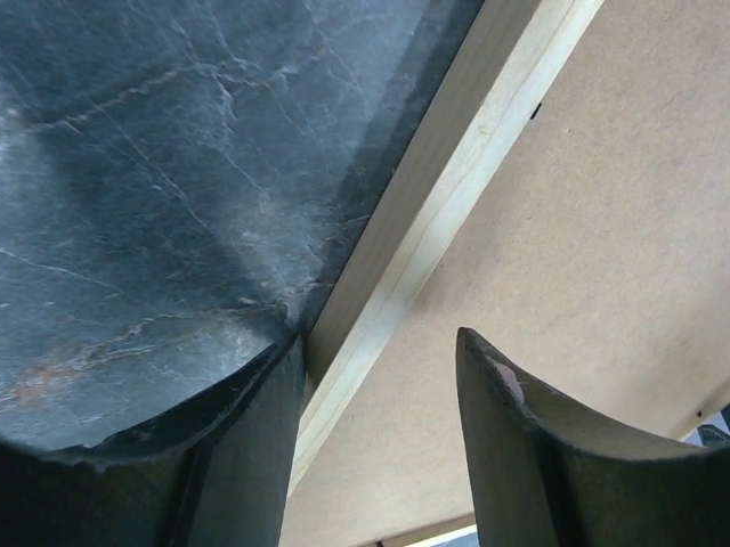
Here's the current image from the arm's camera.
| nearest to cam (the surface at (666, 319)|the surface at (290, 24)) | The surface at (290, 24). |
| nearest to cam (the surface at (89, 67)|the surface at (550, 333)) | The surface at (89, 67). |
| nearest to cam (the surface at (222, 514)|the surface at (143, 304)) | The surface at (222, 514). |
| the surface at (187, 147) distance to camera | 10 centimeters. |
